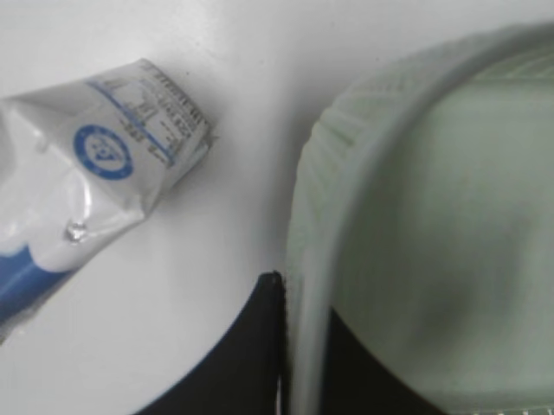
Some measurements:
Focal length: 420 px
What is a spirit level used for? It is used to check whether a surface is perfectly horizontal or vertical.
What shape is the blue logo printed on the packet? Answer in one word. Round
So how far away from us is point column 318, row 105 in this picture? Use a full sentence. From the lens, point column 318, row 105 is about 18.9 cm away.
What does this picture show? A crinkled white and blue packet lies on a pale surface beside a pale green container, with dark gripper fingers at the container's rim.
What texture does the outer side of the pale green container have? Fine ridges or ribs
